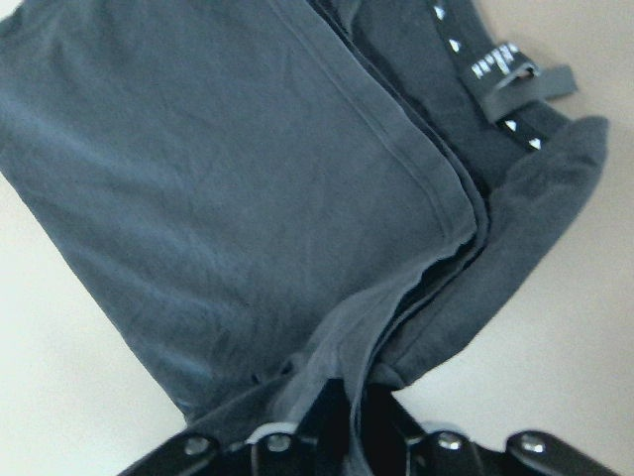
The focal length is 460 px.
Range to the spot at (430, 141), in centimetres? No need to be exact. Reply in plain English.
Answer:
In camera coordinates, the spot at (430, 141) has a depth of 27 centimeters.
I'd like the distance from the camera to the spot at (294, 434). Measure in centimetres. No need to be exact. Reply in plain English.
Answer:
Looking through the camera, the spot at (294, 434) is about 11 centimeters away.
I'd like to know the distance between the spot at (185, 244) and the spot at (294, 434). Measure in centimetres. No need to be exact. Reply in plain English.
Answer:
From the spot at (185, 244) to the spot at (294, 434) it is 25 centimeters.
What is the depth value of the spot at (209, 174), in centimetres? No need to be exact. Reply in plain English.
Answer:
Measured from the camera, the spot at (209, 174) is 33 centimeters away.
